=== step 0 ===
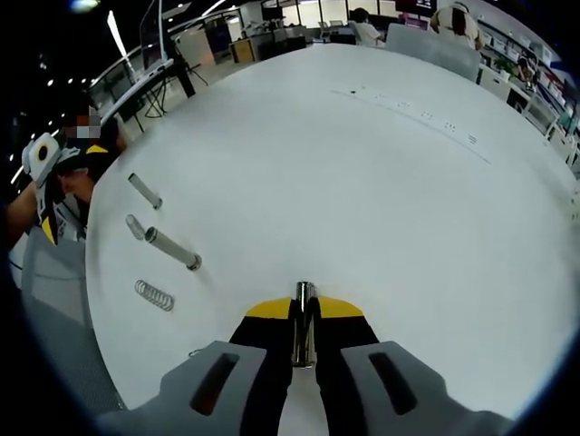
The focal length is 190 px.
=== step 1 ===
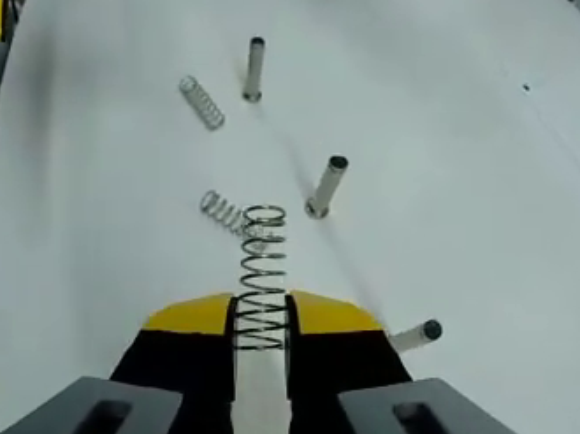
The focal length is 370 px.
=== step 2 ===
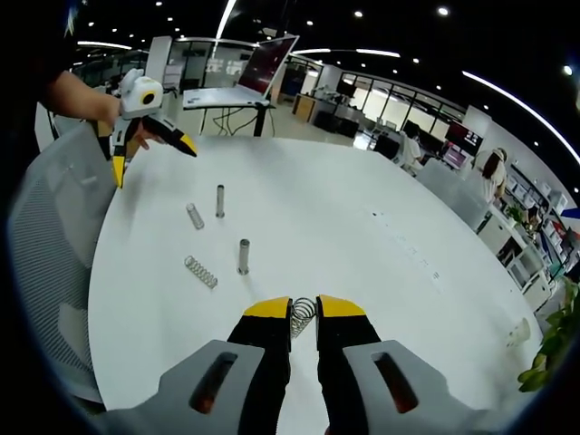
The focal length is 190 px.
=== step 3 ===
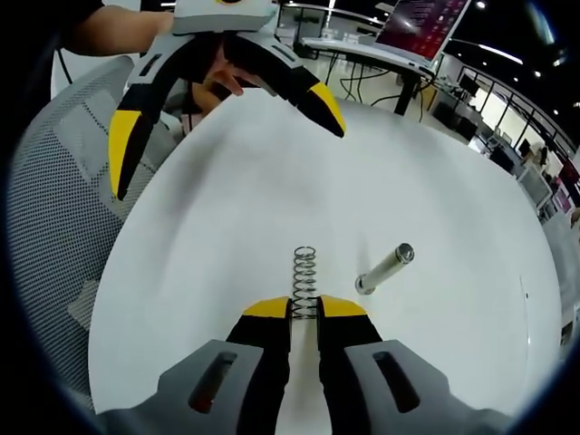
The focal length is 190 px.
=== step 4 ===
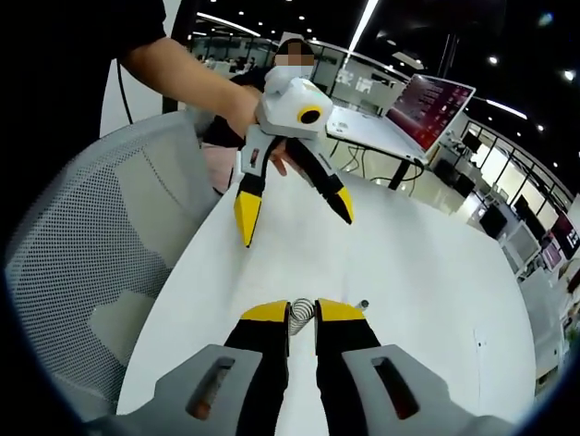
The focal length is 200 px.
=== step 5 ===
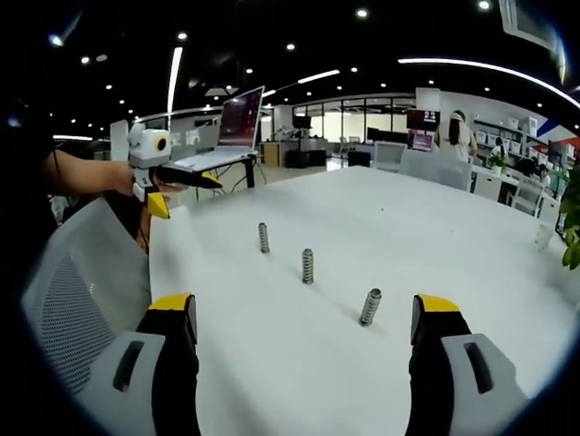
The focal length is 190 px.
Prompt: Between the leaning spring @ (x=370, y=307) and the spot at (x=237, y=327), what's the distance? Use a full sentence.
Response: The Euclidean distance from the leaning spring @ (x=370, y=307) to the spot at (x=237, y=327) measures 158 mm.

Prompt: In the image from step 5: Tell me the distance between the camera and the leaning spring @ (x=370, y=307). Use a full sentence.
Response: Along the camera's viewing axis, the leaning spring @ (x=370, y=307) is 180 mm out.

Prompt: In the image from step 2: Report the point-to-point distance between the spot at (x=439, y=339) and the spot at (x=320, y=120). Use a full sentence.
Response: The direct distance between the spot at (x=439, y=339) and the spot at (x=320, y=120) works out to 5368 mm.

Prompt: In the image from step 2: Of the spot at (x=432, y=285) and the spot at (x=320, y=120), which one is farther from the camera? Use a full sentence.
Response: Of the spot at (x=320, y=120) and the spot at (x=432, y=285), the more distant from the viewpoint is the spot at (x=320, y=120).

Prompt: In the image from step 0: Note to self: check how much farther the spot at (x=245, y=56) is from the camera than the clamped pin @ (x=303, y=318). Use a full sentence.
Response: The depth of the spot at (x=245, y=56) minus the depth of the clamped pin @ (x=303, y=318) comes out to 3393 mm.

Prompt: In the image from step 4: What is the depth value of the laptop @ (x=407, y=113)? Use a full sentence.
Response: The depth of the laptop @ (x=407, y=113) is 461 mm.

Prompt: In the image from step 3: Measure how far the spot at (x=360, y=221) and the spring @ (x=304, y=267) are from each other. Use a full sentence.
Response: A string stretched from the spot at (x=360, y=221) to the spring @ (x=304, y=267) would measure 70 mm.

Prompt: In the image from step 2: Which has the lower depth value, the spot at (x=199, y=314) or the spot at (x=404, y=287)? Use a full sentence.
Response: For the spot at (x=199, y=314) versus the spot at (x=404, y=287), closer to the camera is the spot at (x=199, y=314).

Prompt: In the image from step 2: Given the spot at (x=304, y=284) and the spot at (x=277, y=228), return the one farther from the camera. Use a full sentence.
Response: Between the spot at (x=304, y=284) and the spot at (x=277, y=228), the greater distance from the camera belongs to the spot at (x=277, y=228).

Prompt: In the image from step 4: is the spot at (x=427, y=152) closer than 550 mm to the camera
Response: yes

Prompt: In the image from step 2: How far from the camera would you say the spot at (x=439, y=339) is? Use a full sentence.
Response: The range from the camera to the spot at (x=439, y=339) is 202 mm.

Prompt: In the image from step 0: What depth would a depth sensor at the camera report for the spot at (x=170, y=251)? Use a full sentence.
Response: By my estimate, the spot at (x=170, y=251) is 116 mm from the camera.

